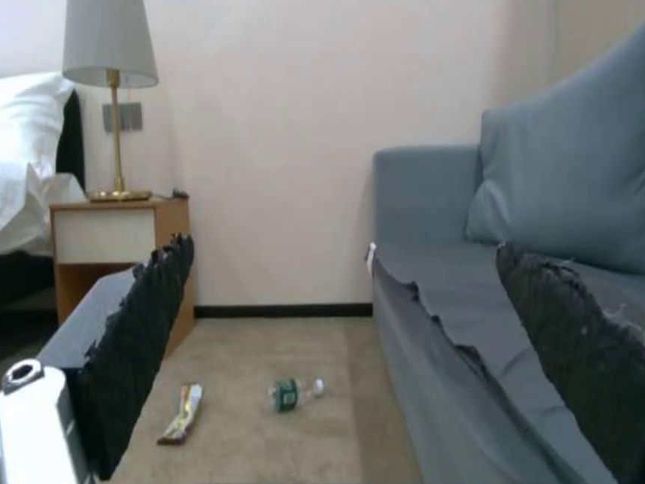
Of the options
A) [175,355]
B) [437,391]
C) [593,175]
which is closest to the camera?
[437,391]

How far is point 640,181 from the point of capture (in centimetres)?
91.6

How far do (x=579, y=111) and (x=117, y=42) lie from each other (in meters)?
1.488

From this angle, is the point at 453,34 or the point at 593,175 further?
the point at 453,34

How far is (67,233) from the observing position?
4.161ft

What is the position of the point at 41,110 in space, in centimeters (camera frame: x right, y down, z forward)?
(-115.4, -40.6, 145.2)

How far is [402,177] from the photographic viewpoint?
1529 millimetres

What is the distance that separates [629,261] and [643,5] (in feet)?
2.252

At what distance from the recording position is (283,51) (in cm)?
161.4

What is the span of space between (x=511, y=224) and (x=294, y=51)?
3.388ft

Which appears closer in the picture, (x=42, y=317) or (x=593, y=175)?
(x=593, y=175)

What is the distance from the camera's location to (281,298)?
1.708 meters

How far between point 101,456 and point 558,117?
132.1cm

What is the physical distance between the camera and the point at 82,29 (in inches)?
48.19

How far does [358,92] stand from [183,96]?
2.591ft

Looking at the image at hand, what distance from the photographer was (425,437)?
67.1cm

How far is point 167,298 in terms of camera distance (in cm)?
9.3

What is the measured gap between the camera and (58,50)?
5.290 ft

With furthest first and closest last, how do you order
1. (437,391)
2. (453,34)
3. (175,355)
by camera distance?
(453,34) → (175,355) → (437,391)

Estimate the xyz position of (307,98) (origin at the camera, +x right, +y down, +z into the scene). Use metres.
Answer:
(-0.068, -0.481, 1.634)

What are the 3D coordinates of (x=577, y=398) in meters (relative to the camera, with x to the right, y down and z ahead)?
(0.062, 0.029, 0.089)

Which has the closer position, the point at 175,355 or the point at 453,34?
the point at 175,355

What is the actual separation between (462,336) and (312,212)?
46.52 inches
